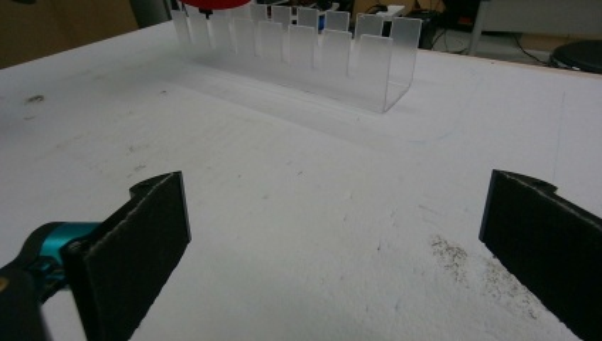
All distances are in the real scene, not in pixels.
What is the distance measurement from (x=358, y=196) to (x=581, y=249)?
0.461ft

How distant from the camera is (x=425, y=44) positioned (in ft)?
5.41

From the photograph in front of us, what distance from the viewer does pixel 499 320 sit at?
0.447 ft

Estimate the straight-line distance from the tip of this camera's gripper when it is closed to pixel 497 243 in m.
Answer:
0.06

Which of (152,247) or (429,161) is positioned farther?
(429,161)

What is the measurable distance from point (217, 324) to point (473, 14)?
2861 millimetres

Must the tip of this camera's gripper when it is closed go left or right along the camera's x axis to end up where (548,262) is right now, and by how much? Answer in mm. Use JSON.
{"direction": "right", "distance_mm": 48}

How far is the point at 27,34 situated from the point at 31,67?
4.763 feet

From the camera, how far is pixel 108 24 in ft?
5.74

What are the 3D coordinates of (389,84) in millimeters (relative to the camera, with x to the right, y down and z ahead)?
(93, -89, 322)

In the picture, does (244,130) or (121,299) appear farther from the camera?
(244,130)

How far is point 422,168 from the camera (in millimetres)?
220

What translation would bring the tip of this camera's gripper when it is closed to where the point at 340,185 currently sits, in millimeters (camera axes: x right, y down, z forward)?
(18, 4, 99)

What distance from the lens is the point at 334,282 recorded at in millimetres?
156

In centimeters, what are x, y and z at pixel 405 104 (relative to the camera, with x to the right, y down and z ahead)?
(9.9, -6.2, 29.3)

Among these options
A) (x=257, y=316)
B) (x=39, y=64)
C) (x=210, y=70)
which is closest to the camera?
(x=257, y=316)

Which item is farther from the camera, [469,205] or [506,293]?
[469,205]

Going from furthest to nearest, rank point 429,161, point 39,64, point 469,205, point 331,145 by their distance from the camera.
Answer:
point 39,64 > point 331,145 > point 429,161 > point 469,205

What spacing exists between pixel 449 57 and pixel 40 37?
1934 millimetres

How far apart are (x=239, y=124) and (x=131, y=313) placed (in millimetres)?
233

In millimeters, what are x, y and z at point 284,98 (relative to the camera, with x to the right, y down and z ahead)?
(-17, -73, 318)

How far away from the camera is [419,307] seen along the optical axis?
143 mm

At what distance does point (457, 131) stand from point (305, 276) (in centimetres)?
17.9

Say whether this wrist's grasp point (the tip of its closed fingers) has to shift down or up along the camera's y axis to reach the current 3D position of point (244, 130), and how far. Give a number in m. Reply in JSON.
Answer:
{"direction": "up", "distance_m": 0.042}

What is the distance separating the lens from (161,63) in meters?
0.43

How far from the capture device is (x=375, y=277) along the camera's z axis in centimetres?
15.6

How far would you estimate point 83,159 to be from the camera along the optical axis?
256mm
